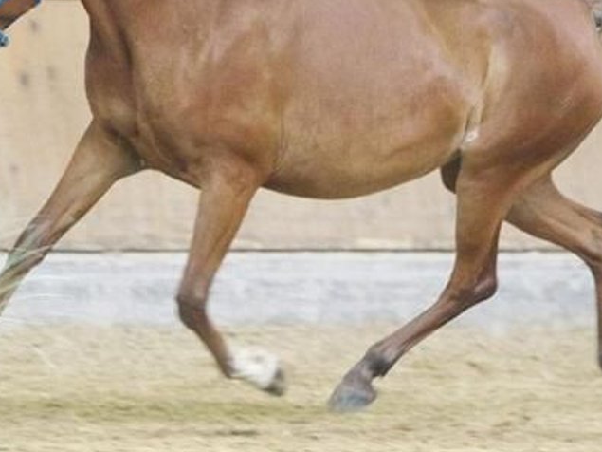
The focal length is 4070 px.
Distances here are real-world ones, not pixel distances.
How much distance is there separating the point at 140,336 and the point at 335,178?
2.42 metres

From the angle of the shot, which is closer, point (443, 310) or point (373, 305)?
point (443, 310)

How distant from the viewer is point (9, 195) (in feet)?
55.0

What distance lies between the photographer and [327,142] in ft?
46.2

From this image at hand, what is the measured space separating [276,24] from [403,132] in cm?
62

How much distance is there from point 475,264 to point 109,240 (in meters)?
2.88

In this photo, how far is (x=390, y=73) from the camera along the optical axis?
14.2 metres

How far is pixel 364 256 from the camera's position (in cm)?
1736

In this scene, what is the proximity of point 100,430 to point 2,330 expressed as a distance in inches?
112

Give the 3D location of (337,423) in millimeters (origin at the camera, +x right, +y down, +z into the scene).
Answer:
(125, 671, 13812)

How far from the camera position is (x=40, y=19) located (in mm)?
17128

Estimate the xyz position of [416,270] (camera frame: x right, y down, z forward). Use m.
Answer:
(0.49, 0.19, 17.29)

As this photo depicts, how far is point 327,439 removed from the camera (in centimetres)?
1324

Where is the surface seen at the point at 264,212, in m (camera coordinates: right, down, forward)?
(-0.15, -0.06, 17.36)

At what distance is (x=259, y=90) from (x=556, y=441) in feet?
5.12

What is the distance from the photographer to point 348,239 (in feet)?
57.1

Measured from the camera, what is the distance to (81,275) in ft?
54.7

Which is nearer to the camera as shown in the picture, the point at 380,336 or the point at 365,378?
the point at 365,378

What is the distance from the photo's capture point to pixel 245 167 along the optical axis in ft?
45.0

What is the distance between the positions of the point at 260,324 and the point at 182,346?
2.38ft

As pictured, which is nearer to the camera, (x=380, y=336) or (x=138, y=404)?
(x=138, y=404)
